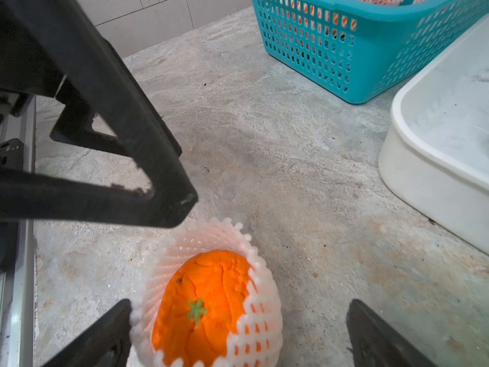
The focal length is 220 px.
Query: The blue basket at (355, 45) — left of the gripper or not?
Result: No.
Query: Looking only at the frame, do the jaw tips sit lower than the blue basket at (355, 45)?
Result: Yes.
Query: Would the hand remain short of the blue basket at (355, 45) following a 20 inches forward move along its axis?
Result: No.
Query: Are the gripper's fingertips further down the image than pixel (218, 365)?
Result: No.
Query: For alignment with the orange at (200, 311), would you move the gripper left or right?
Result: Left.
